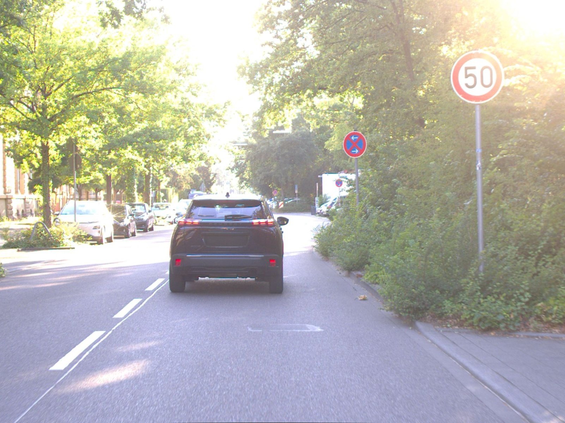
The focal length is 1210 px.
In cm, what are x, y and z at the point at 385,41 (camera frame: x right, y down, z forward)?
(249, -410, 2926)

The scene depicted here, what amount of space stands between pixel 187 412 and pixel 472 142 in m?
13.3

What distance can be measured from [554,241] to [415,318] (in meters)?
2.17

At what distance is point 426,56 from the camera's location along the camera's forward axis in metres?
32.2

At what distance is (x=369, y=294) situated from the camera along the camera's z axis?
742 inches

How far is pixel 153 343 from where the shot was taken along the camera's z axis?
12.2 meters

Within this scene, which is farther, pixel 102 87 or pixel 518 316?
pixel 102 87

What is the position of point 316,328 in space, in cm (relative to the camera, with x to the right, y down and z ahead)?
(39, 132, 1374)

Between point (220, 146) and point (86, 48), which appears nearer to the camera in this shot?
point (86, 48)

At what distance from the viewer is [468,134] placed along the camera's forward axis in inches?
802

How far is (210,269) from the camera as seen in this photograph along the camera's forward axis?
1768 cm

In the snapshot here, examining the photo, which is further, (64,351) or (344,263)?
(344,263)

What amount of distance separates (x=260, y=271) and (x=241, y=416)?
9633mm

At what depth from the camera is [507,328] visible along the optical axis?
498 inches

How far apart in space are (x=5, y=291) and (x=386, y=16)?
12.7 meters

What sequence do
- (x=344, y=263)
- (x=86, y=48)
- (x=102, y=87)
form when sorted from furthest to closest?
(x=102, y=87)
(x=86, y=48)
(x=344, y=263)

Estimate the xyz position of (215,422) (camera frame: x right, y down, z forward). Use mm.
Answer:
(-451, 1409, 8125)

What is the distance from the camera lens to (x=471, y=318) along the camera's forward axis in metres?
13.3

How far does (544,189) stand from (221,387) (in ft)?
29.6

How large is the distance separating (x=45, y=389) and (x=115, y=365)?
4.63 ft

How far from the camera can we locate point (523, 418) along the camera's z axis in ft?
27.4

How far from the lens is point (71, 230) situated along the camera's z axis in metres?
38.8

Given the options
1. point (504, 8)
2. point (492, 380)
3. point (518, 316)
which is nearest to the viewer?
point (492, 380)
